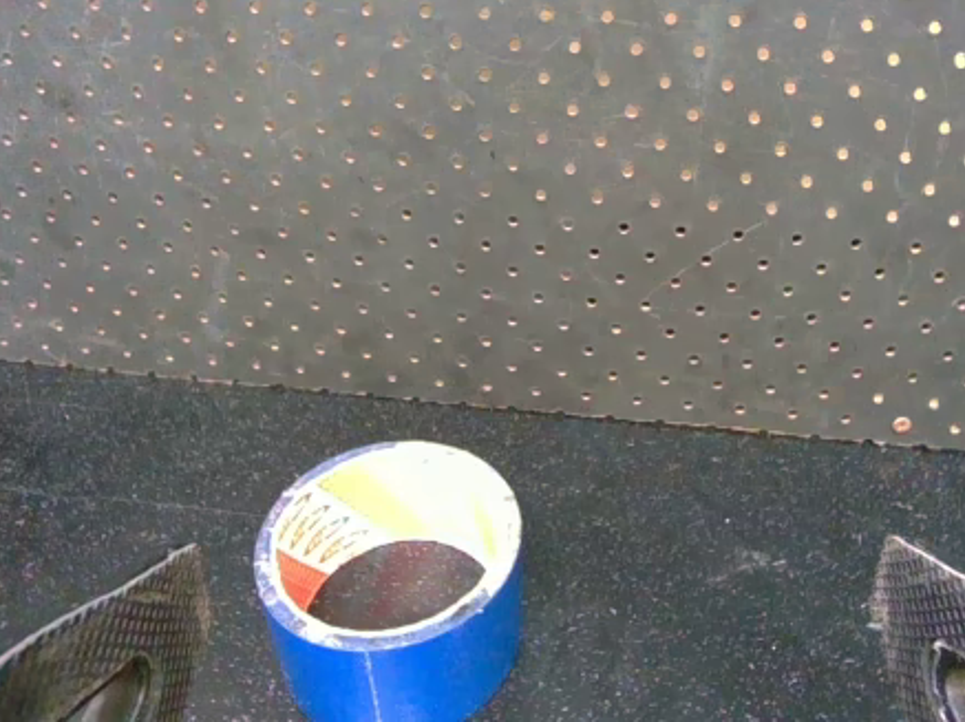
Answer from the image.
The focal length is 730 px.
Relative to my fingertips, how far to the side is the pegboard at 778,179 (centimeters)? Probably 9.8 cm right.
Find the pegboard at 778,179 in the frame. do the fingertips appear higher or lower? The fingertips are lower in the frame.
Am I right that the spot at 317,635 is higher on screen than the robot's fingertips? No.
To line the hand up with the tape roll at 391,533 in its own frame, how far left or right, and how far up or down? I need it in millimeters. Shift 64 mm left and 139 mm down.
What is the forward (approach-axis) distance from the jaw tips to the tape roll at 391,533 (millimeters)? That'd be 147 mm.
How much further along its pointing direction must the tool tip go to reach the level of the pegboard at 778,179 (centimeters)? I'd say 23.6 cm.
